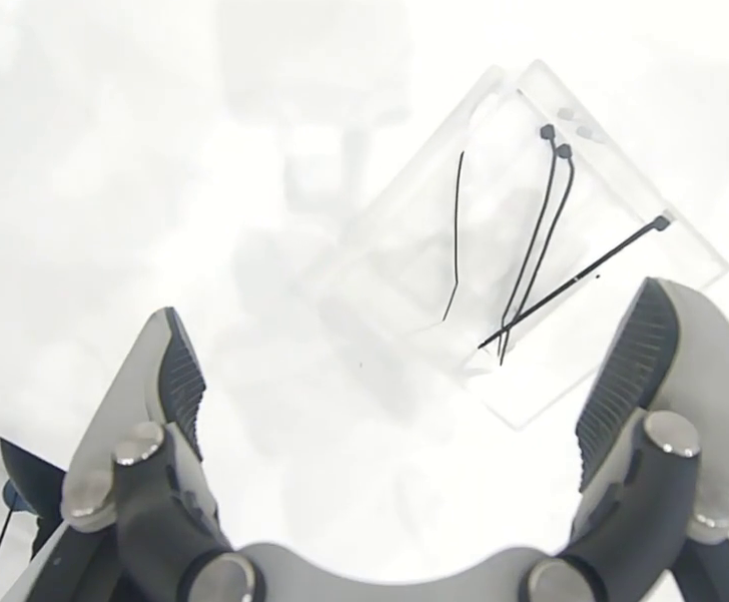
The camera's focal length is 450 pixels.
> How far from the camera would you say the spot at pixel (171, 414) is?
That's 9.8cm.
> How far from the camera would you say the tray near (388, 254) is?
That's 18.8cm.
> How far from the camera would you say the spot at pixel (11, 181) is?
That's 19.0cm.
> How far from the camera would you say the spot at pixel (679, 60) is?
That's 14.5cm.
